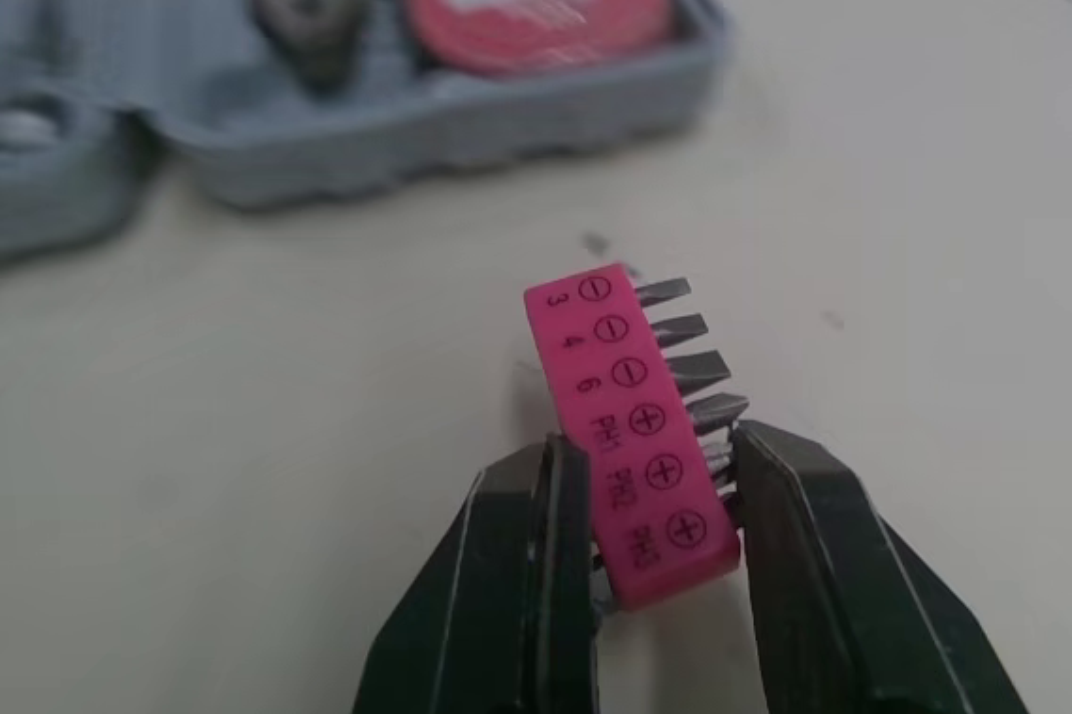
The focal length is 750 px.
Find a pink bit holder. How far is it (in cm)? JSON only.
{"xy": [626, 436], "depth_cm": 9.6}
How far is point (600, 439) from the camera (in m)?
0.096
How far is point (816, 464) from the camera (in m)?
0.081
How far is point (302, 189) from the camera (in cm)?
14.8
